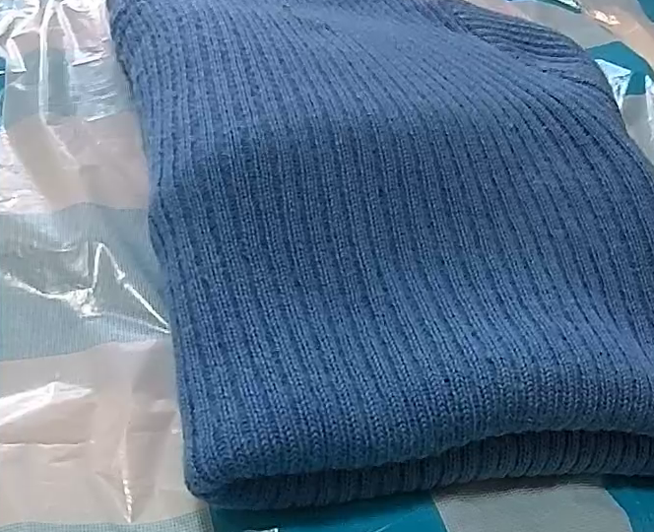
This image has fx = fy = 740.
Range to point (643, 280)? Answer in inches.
8.0 inches from the camera.

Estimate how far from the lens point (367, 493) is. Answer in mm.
Estimated at 170 millimeters.

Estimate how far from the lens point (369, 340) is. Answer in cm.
I'd say 17.4 centimeters.

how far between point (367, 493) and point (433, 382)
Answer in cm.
Just about 3.2 centimeters.

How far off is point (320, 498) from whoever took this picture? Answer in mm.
The depth is 166 millimeters.

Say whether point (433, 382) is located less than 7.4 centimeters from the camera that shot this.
No.

